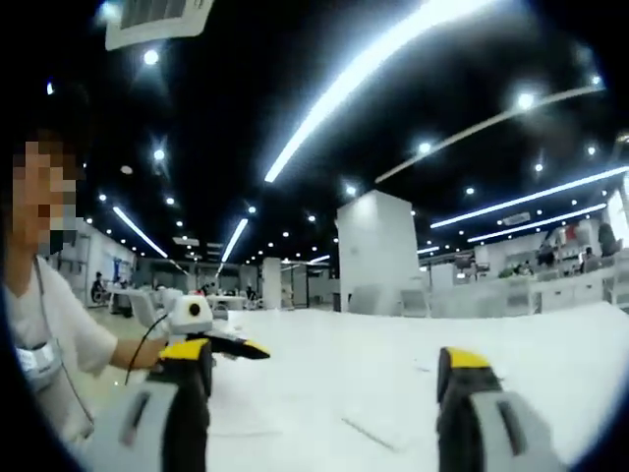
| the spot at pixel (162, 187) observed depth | 2.74 m. |
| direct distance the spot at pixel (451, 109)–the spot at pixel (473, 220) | 3.80 m. |
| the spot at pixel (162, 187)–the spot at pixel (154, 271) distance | 3.39 m. |
